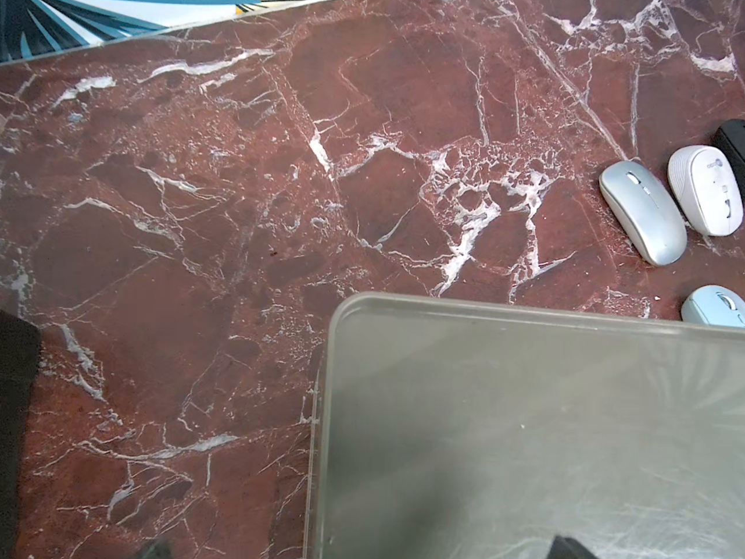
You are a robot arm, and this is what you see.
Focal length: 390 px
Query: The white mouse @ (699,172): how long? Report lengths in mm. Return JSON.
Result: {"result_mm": 96}
